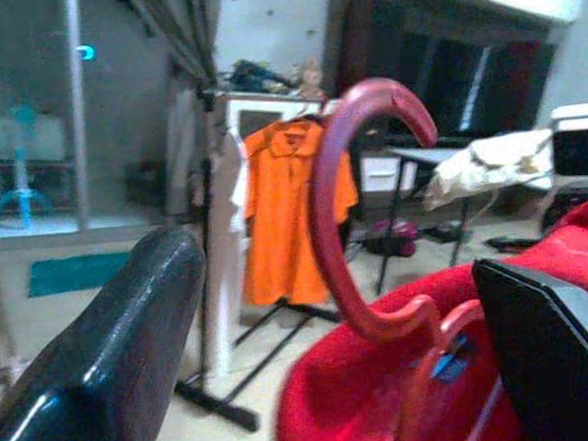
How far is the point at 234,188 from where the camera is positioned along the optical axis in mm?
1089

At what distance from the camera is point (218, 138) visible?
106.2 cm

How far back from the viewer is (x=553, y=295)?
7.4 centimetres

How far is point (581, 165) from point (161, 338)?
1.052ft

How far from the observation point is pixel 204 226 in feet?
3.530

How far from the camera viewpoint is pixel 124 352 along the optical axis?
0.205 ft

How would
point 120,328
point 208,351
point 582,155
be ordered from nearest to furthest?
1. point 120,328
2. point 582,155
3. point 208,351

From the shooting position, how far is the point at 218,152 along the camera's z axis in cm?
108.4

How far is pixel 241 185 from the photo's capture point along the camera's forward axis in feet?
3.572

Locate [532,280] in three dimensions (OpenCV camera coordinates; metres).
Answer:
(0.045, 0.011, 0.080)

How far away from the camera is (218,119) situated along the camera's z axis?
3.410 ft

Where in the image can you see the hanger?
(328, 216)

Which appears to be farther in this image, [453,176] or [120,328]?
[453,176]

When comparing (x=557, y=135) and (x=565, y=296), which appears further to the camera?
(x=557, y=135)

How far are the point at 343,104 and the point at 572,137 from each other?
0.259 metres

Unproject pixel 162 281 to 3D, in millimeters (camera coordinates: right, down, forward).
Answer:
(-24, 11, 77)

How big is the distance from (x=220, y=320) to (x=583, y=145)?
104.3 cm

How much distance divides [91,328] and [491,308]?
81mm
